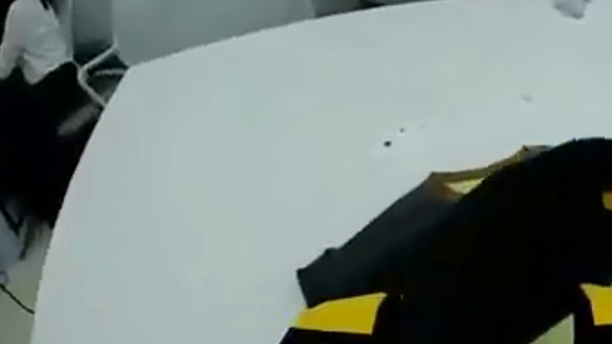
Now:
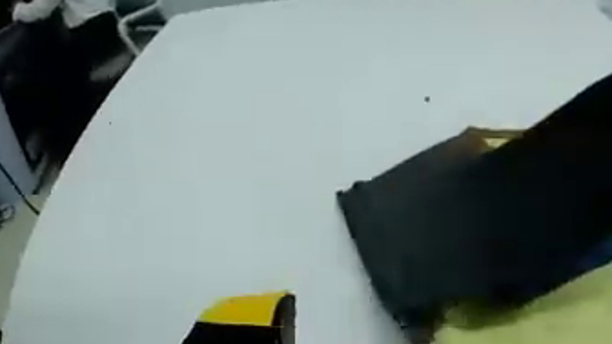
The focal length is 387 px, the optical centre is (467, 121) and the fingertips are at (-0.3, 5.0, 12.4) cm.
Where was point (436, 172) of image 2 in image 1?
[405, 230]
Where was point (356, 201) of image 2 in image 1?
[328, 273]
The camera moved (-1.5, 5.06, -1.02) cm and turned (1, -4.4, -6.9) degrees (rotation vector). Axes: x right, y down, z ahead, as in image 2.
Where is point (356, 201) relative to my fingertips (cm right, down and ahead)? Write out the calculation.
In image 1: (328, 273)
Lens distortion: too large to triangulate
Depth ≈ 30.0 cm
Right of the camera ≈ -9.1 cm
Down from the camera ≈ 6.5 cm
Offset = (right, down, depth) − fingertips = (-9.1, 6.5, 30.0) − (-0.3, 5.0, 12.4) = (-8.8, 1.5, 17.6) cm
Would closing now pinch that exact spot? no
